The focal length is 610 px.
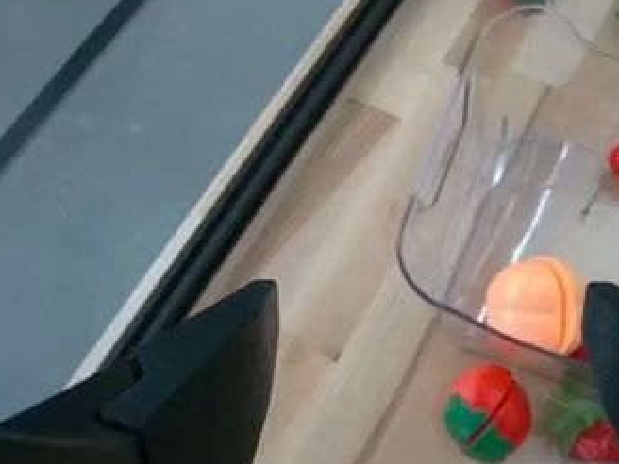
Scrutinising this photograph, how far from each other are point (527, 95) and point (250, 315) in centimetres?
36.1

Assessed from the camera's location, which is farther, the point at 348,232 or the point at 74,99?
the point at 74,99

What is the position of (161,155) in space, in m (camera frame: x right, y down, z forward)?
(-0.351, -0.186, 1.511)

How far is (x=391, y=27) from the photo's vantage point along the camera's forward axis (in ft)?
1.461

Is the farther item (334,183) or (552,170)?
(334,183)

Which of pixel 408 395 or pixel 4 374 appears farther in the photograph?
pixel 4 374

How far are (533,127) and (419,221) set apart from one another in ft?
0.329

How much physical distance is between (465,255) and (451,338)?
5.2 cm

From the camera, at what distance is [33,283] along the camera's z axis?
146.0 cm

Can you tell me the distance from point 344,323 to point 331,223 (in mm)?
66

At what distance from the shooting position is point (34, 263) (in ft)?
4.857

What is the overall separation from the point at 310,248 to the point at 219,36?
1.360 m

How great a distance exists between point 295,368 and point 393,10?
26.9 centimetres

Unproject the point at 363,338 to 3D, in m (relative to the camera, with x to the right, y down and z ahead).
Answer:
(0.032, 0.062, 0.361)

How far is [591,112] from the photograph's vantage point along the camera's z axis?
38.3cm

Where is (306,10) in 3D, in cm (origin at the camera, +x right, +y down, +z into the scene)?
(-0.5, -58.3, 158.9)

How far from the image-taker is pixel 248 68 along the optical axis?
5.101 ft

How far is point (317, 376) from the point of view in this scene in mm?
359

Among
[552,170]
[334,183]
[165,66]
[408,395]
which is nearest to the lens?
[408,395]

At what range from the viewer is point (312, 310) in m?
0.375

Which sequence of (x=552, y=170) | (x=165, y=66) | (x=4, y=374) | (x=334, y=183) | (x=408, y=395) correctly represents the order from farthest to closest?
1. (x=165, y=66)
2. (x=4, y=374)
3. (x=334, y=183)
4. (x=552, y=170)
5. (x=408, y=395)

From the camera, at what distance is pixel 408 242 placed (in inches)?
14.87

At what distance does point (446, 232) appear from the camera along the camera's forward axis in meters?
0.374
